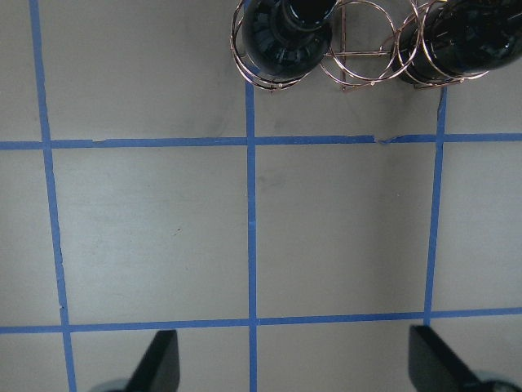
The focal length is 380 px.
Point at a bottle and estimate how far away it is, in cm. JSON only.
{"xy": [296, 45], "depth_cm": 27.2}
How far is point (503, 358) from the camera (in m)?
0.53
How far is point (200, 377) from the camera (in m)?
0.52
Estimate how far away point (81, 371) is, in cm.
50.4
